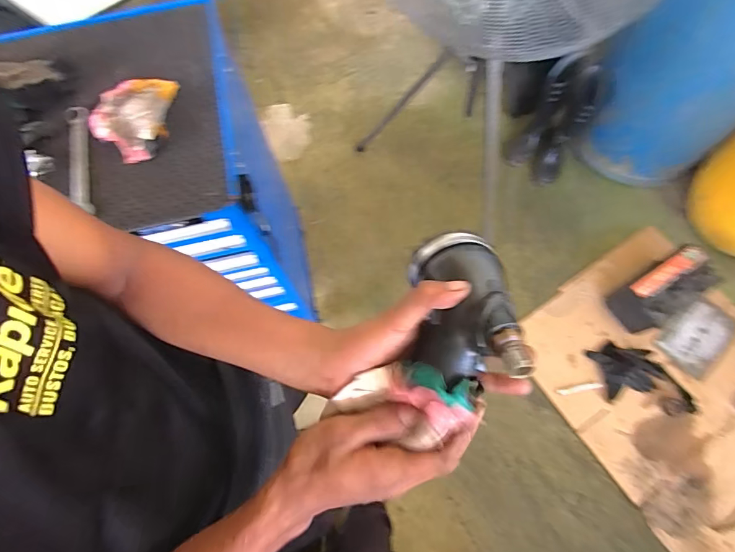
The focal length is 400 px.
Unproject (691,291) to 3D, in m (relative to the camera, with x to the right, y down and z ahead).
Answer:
(1.090, 0.051, 1.357)

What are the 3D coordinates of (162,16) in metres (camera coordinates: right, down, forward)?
(-0.389, -0.491, 0.763)

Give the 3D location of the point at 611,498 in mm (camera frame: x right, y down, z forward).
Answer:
(789, 719, 1306)

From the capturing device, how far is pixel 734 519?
49.74 inches

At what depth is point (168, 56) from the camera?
72.4 centimetres

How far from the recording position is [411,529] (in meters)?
1.320

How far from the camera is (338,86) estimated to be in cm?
186.5

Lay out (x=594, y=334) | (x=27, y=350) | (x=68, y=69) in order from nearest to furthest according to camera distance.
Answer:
(x=27, y=350) → (x=68, y=69) → (x=594, y=334)

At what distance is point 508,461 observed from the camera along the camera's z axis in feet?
4.397

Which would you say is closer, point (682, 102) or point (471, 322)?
point (471, 322)

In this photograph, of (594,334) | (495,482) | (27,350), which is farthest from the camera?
(594,334)

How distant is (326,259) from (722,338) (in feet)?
4.862

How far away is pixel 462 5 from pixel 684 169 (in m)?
1.094

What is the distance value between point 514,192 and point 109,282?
63.90 inches

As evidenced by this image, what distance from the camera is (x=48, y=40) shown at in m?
0.748

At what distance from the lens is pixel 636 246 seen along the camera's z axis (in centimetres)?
154.3

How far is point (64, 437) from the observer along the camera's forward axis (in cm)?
25.8

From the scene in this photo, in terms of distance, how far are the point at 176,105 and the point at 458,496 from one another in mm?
1355

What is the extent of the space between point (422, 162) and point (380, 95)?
377 millimetres

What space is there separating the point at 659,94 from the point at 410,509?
1.657 meters

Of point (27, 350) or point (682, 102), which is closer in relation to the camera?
point (27, 350)

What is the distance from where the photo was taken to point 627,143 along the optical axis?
5.197 feet
